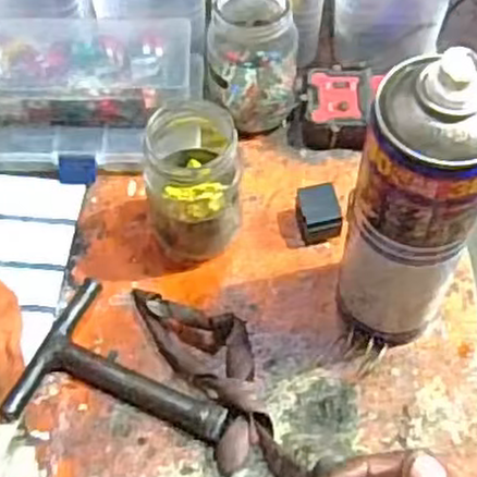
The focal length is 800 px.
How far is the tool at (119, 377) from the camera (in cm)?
48.9
